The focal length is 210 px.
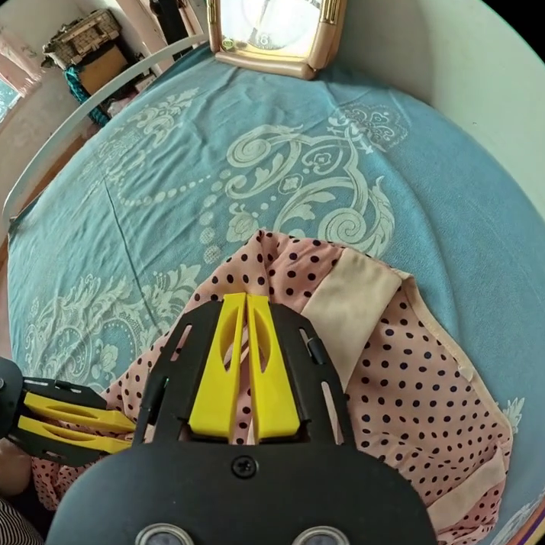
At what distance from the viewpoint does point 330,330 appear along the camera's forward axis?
0.196 meters

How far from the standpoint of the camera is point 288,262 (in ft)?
0.700

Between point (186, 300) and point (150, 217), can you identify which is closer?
point (186, 300)

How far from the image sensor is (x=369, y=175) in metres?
0.264

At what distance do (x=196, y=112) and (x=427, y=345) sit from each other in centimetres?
56.6

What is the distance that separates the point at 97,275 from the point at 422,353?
18.20 inches

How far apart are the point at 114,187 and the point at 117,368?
1.169ft

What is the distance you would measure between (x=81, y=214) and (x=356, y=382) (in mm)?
579

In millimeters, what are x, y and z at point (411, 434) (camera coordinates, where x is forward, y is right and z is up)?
(150, 147, -152)

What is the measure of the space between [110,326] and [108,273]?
89 millimetres

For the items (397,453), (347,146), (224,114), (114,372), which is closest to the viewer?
(397,453)

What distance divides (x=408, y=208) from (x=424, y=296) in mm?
110

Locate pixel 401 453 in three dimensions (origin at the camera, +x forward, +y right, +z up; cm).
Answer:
(14.5, 14.1, -17.3)

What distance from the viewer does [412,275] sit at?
0.202 meters

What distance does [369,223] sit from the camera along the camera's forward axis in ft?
0.795

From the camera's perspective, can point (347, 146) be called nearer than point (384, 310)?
No

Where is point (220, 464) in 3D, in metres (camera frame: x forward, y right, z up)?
(0.038, -0.011, -0.047)

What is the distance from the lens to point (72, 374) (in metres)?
0.223

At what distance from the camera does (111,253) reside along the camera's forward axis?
28.9 cm

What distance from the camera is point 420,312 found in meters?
0.196

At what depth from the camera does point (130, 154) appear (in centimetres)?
37.9

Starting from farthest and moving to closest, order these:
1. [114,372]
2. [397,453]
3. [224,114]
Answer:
1. [224,114]
2. [114,372]
3. [397,453]
